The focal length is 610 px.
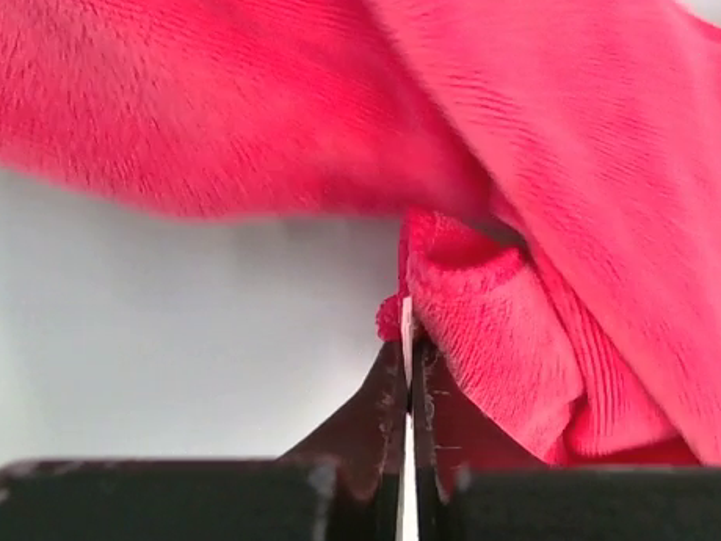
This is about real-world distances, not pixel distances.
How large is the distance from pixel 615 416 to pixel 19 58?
0.162 meters

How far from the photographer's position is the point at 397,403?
10.2 cm

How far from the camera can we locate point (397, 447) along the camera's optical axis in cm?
8.4

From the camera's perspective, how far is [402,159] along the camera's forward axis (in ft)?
0.496

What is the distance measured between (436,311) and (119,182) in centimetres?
7.8

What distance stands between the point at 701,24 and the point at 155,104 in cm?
15.7

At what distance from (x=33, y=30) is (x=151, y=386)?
82 millimetres

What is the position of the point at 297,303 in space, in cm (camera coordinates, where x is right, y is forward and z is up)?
(-1.6, 16.2, -0.8)

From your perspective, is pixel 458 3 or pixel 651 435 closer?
pixel 458 3

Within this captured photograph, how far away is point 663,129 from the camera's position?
0.492 ft

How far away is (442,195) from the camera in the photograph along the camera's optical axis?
0.508 ft

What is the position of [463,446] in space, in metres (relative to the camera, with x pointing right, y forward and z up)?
(0.014, 0.083, -0.024)

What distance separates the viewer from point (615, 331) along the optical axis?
0.150 m

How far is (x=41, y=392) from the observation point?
0.479 ft

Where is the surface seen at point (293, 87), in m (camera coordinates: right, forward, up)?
(-0.015, 0.144, 0.043)

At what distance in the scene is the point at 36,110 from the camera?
136 mm

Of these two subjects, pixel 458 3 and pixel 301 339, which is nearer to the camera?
pixel 458 3

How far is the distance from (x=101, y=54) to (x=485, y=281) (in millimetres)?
97

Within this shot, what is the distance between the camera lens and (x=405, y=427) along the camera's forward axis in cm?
9.4

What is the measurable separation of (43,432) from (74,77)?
0.264ft
